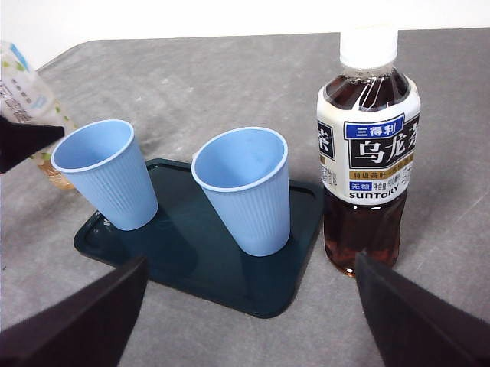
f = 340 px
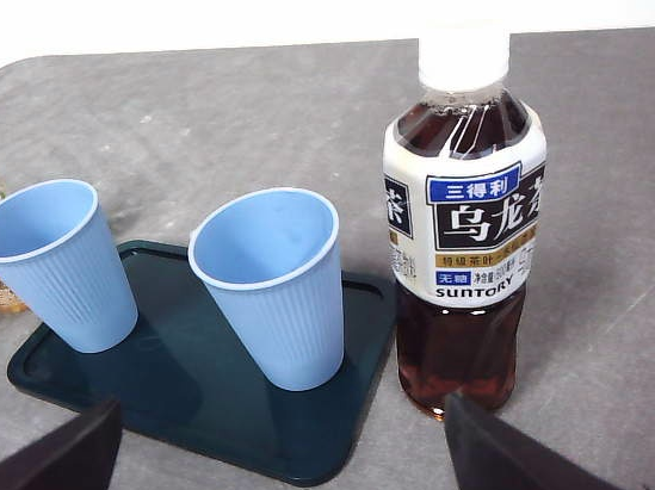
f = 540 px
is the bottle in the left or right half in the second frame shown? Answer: right
